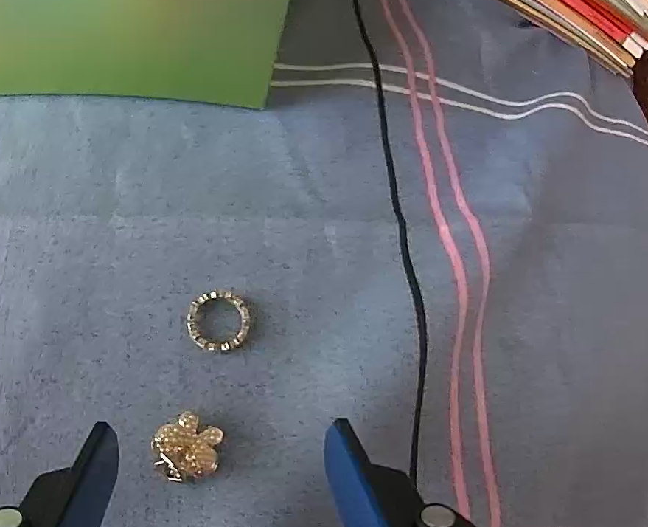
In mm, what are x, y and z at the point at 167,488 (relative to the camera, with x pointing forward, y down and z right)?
(130, 74, -50)

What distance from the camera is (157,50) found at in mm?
161

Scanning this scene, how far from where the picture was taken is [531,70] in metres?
0.27

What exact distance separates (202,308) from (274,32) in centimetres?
10.9

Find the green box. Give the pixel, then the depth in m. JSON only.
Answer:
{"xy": [53, 34], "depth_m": 0.142}

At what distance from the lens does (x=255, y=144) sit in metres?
0.19

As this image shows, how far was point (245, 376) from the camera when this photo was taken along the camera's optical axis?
153 millimetres

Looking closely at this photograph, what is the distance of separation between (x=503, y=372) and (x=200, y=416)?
0.13m

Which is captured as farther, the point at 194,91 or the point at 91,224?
the point at 194,91

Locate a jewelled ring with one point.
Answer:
[219, 322]

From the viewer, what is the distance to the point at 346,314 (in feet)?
0.57

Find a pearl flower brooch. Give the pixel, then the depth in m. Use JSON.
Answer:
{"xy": [187, 446], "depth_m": 0.133}

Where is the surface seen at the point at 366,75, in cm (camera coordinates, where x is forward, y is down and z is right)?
(22.8, -9.9, 2.6)

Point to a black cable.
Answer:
(400, 220)

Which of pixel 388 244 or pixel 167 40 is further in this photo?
pixel 388 244

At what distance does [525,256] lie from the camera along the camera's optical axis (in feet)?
0.68

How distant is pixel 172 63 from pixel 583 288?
226 millimetres

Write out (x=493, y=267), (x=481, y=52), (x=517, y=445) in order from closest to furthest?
(x=517, y=445)
(x=493, y=267)
(x=481, y=52)

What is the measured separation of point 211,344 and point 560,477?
16.9 centimetres

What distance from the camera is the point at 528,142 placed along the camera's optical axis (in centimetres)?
24.1

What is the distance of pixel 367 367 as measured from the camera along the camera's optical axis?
0.17 m
